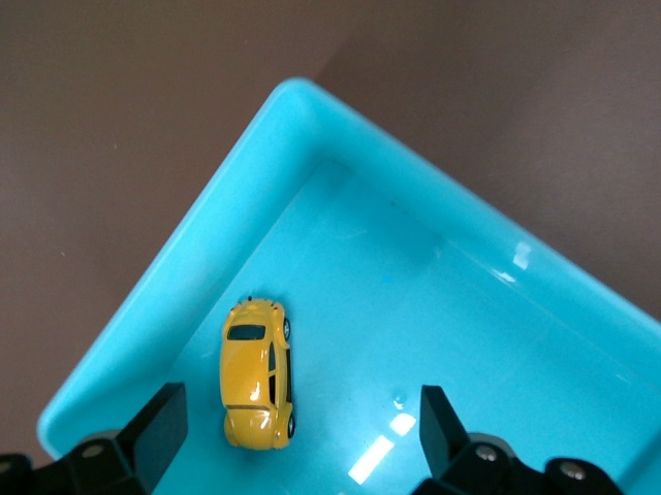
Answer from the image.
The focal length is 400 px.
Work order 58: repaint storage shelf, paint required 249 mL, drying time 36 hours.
Range to pixel 199,145? (Unit: inches) Round it. Format: JSON
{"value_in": 13}
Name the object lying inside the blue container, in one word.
Car
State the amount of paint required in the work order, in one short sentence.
The work order requires 249 mL of paint.
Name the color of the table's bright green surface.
The surface is brown, not green.
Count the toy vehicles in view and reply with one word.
One
does the camera sit more than 7 inches from the bin at 155,299
Format: JSON
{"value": true}
Can you tell how far the car at 256,372 is from the camera? (Unit: inches) Round it. Format: JSON
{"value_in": 10}
Depth to pixel 477,249, please. (Unit: inches) Round it. Format: JSON
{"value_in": 10}
